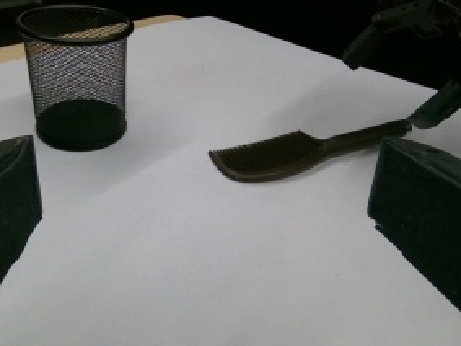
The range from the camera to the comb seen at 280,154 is 32.1 centimeters.
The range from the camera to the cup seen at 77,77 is 26.5 centimeters.
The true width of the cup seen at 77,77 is 7.3 centimeters.
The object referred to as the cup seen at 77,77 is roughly 12.8 centimeters long.
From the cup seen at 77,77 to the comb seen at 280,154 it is 18.6 centimeters.
